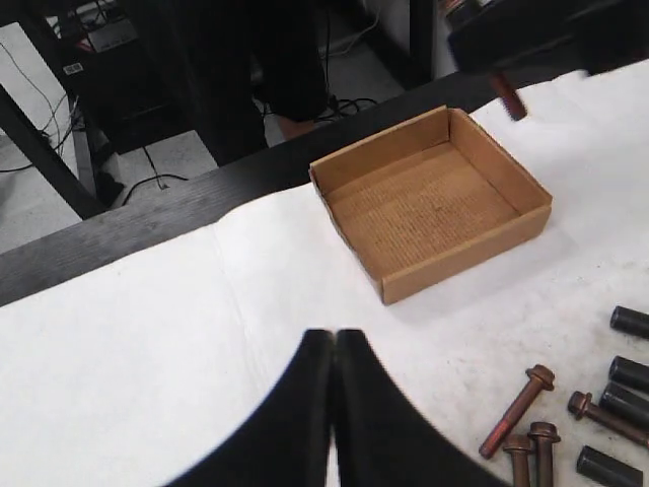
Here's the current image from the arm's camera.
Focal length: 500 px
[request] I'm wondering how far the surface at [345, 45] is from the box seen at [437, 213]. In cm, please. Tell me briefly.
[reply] 152.4 cm
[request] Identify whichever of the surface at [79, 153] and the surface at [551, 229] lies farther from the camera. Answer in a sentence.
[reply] The surface at [79, 153] is further away.
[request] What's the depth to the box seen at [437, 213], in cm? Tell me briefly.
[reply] About 46.1 cm.
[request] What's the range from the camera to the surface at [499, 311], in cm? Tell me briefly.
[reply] About 39.3 cm.
